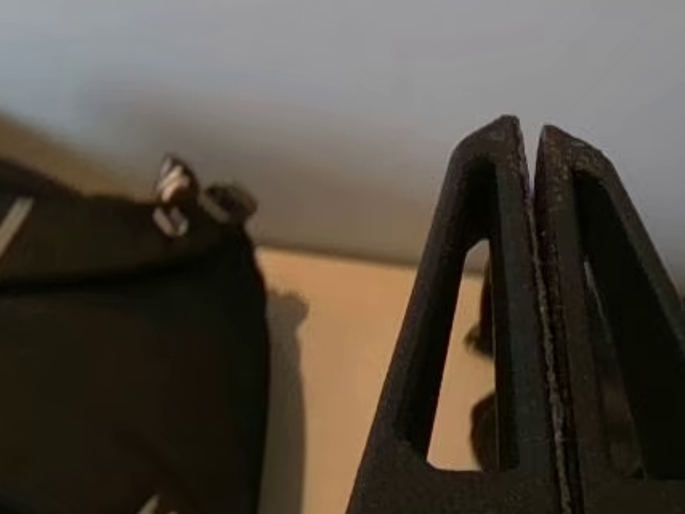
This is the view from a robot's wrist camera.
depth to point (214, 326) - 68.3 centimeters
point (299, 199) z distance from camera - 83.4 centimeters
farther object (point (358, 135) | point (114, 191)) - point (114, 191)
